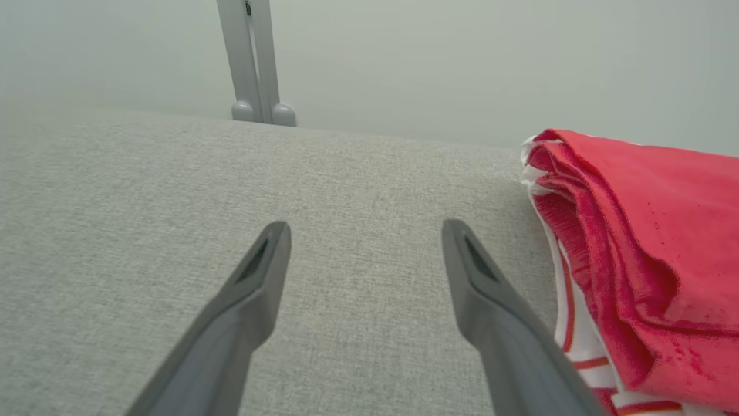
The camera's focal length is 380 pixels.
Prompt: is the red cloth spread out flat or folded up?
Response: The red cloth is folded up in layers.

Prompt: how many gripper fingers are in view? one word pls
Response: Two

Prompt: In this picture, how far from the camera is the garment at (691, 248)? Reply in plain English.
Response: Along the camera's viewing axis, the garment at (691, 248) is 14 cm out.

Prompt: How far does the camera sit from the surface at (203, 227)? Reply in plain English.
Response: The camera is separated from the surface at (203, 227) by 22 cm.

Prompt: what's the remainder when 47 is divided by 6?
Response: The remainder is 5, since 6 times 7 is 42.

Prompt: From the camera, how far is the surface at (680, 23)? Reply in plain English.
Response: The photo places the surface at (680, 23) at a depth of 48 cm.

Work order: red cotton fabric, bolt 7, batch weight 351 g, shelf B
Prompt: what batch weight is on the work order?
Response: The batch weight is listed as 351 g.

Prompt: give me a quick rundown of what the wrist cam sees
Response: A grey textured surface fills most of the view, with a pale wall behind it and grey metal posts standing at the back left. Red cloth sits on the right side, with white and red striped material under it. The gripper fingers reach in from the bottom, with nothing between them.

Prompt: What's the 3D distance the surface at (196, 72) to the garment at (691, 248)? Reply in plain English.
Response: The real-world distance between the surface at (196, 72) and the garment at (691, 248) is approximately 66 cm.

